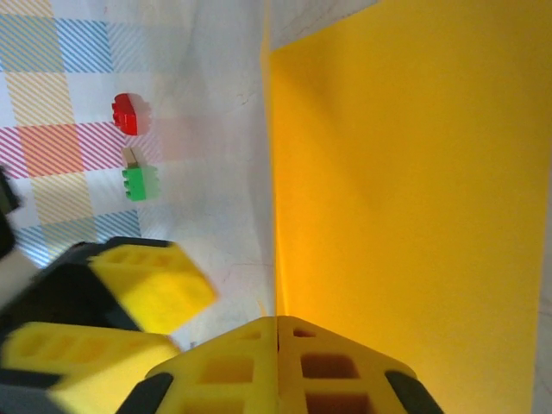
Prompt: I want to know how far the small green block at pixel (140, 182) is from the camera. Reply in plain English.
Response: About 486 mm.

Prompt: What margin of depth does point (139, 158) have over point (130, 33)? Reply in plain English.
Response: 102 mm behind.

Prompt: depth check: point (111, 129) beyond point (282, 334)?
Response: yes

Prompt: How far is point (111, 129) away from the small green block at pixel (140, 182)? Reply in plain English.
Response: Around 230 mm.

Prompt: So how far is point (130, 33) from point (139, 158)? Reply in plain English.
Response: About 167 mm.

Prompt: closer one? point (467, 182) / point (348, 273)
Reply in plain English.
Response: Point (467, 182) is nearer.

Prompt: What's the range from the camera to point (187, 216)? Reply in plain English.
Response: Estimated at 297 mm.

Prompt: How far from point (467, 182) is point (282, 334)? Reply in plain English.
Response: They're about 54 mm apart.

